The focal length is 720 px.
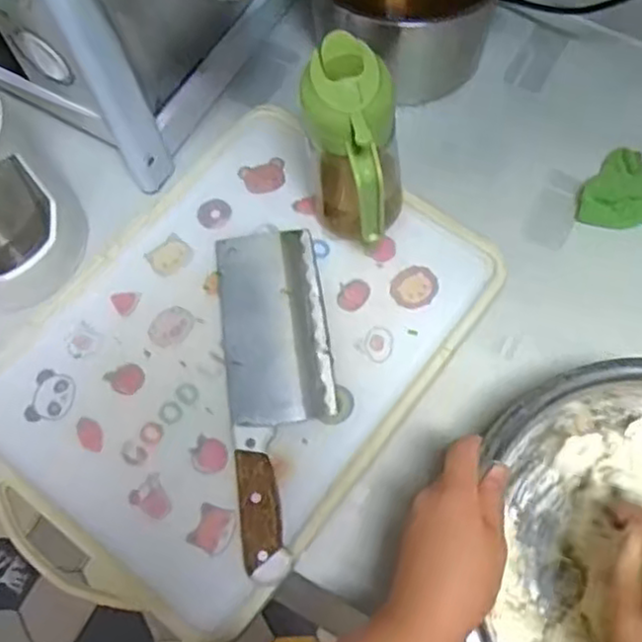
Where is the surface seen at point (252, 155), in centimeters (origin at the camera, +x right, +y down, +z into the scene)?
(-6.1, -14.9, 65.0)

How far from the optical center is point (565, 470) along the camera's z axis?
527mm

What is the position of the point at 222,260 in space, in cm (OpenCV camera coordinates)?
(-8.3, -5.2, 62.1)

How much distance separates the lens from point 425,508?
436mm

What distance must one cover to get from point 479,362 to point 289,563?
0.216 metres

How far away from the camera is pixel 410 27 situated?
639 millimetres

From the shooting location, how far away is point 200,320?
1.962ft

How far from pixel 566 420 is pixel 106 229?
1.409 feet

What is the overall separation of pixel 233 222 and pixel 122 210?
106 millimetres

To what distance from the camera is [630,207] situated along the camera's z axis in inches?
24.03

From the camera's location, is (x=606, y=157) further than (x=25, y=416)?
Yes

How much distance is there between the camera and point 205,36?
65.2 cm

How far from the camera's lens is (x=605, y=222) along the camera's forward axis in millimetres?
619

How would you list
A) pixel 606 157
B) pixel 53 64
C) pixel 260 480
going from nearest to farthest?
pixel 260 480 < pixel 53 64 < pixel 606 157

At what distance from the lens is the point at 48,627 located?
1219 millimetres

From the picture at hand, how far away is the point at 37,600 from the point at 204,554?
2.790 ft

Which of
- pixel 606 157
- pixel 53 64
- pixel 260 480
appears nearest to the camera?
pixel 260 480

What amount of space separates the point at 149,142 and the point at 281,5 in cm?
20.4

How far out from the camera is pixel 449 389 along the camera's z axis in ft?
1.890

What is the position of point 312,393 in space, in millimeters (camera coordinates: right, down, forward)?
(-6, 57, 563)

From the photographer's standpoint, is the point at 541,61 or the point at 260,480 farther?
the point at 541,61

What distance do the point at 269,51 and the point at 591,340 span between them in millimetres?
414

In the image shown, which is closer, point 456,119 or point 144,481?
point 144,481
